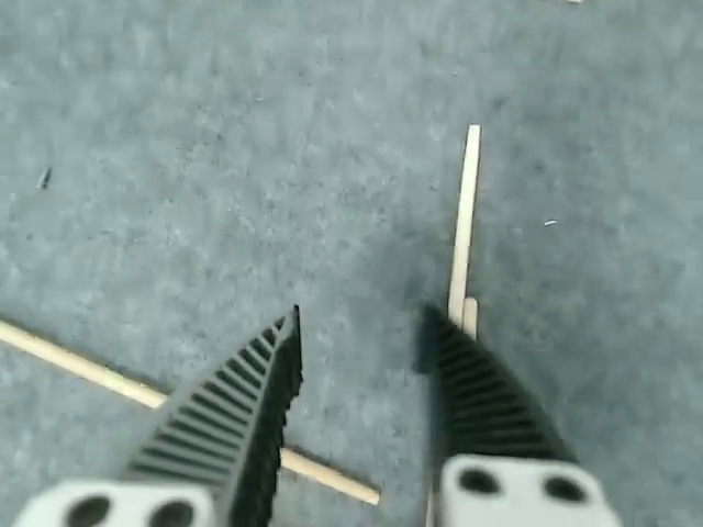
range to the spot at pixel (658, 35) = 21.2 cm.
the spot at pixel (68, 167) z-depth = 19.6 cm.
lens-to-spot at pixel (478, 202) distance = 19.9 cm.
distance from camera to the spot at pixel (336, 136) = 19.9 cm.
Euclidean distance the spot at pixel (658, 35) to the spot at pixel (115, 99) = 22.8 cm.
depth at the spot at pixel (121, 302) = 18.9 cm.
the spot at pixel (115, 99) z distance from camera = 20.0 cm.
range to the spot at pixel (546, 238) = 19.9 cm.
